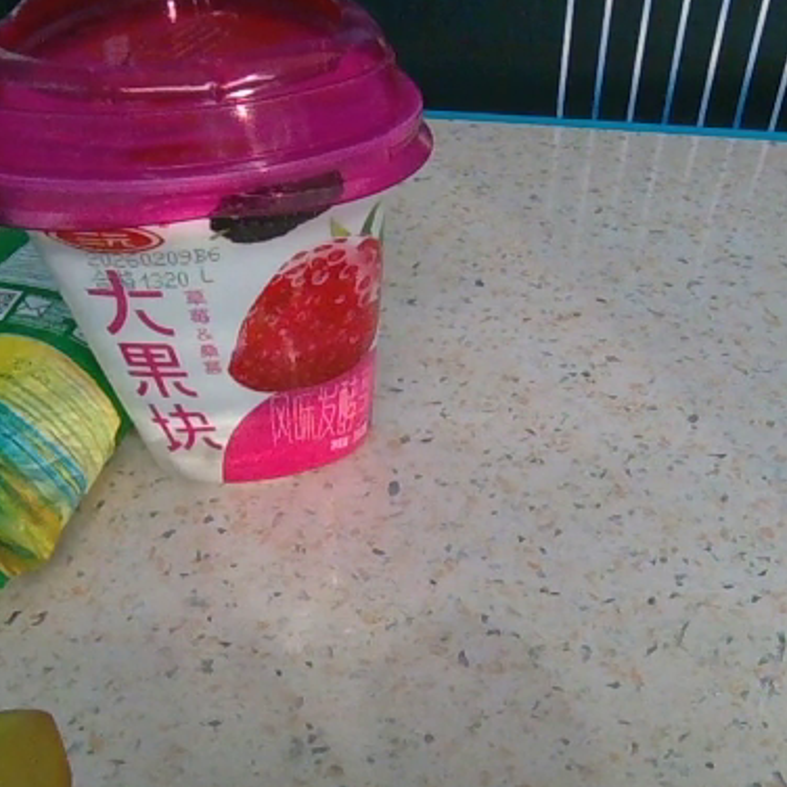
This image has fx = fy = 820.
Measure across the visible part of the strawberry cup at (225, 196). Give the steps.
Real size ≈ 9.1 cm
Endpoints: (73, 316), (396, 63)
Apparent size = sqrt((396 - 73)^2 + (316 - 63)^2) = 410 px
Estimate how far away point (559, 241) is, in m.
0.32
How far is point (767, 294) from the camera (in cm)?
29.9
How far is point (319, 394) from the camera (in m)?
0.21
